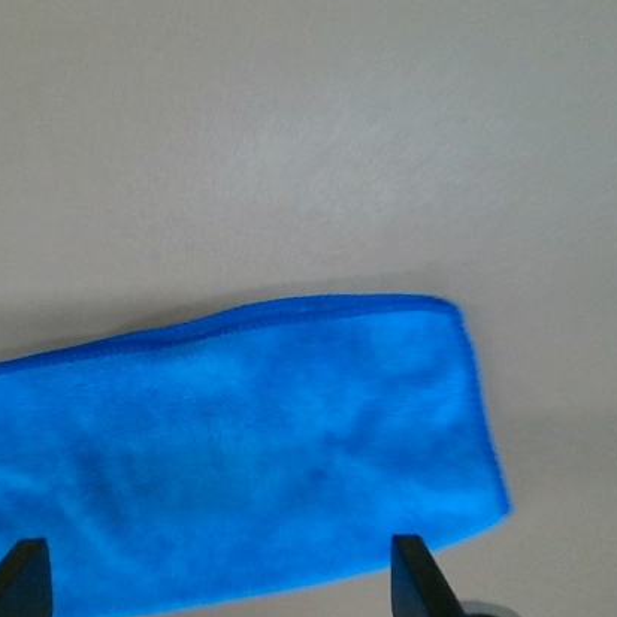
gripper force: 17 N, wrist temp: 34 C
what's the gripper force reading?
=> 17 N
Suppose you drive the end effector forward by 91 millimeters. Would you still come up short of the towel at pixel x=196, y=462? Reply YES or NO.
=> YES
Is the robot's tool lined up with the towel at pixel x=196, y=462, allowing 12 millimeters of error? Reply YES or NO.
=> NO
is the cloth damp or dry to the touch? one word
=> Unknown
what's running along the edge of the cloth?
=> A darker blue stitched hem
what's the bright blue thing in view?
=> It's a piece of soft fabric, likely a folded cleaning cloth or towel.
